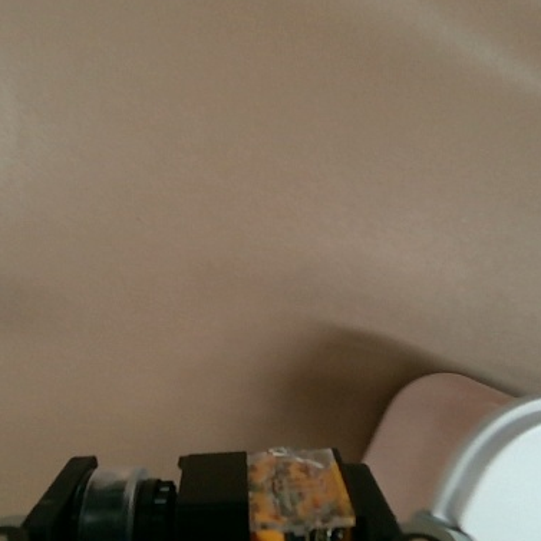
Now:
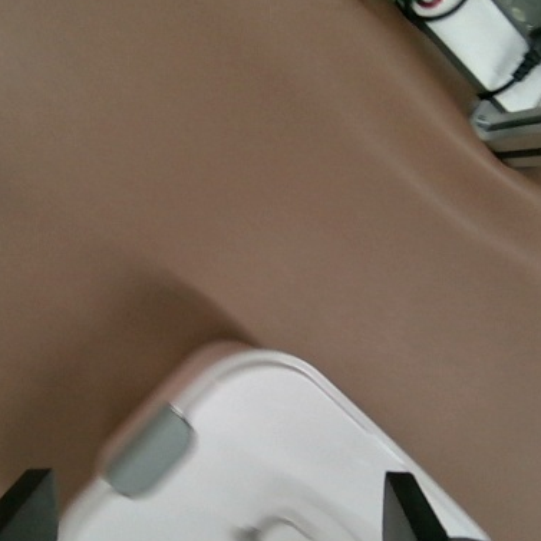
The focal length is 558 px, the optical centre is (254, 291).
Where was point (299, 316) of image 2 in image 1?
[491, 314]
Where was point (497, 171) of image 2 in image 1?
out of view
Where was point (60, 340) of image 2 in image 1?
[233, 444]
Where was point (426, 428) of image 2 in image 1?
out of view
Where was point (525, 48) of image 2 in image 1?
out of view
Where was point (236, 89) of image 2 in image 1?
[328, 77]
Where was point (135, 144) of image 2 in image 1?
[236, 190]
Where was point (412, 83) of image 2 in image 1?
out of view
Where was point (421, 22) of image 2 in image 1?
out of view
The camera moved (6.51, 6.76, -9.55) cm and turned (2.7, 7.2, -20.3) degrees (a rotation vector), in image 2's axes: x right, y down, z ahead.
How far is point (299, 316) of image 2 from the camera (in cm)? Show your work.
In image 1: (491, 314)
Lens distortion: small
With the camera's turn undone = (491, 314) rotated by (-2.7, -7.2, 20.3) degrees = (389, 404)
Disparity in x = 389 - 299 = 90 px
Pixels from centre = 389 - 254 = 135 px
Depth = (focal length * move right - pixels from centre * move ahead) / disparity = (558 * 6.51 - 135 * (-9.55)) / 90 = (3632.58 - (-1289.25)) / 90 = 4921.83 / 90 = 54.7 cm
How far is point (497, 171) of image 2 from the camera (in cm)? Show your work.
In image 1: out of view, so can't triangulate
Depth by eye ~ 55.8 cm
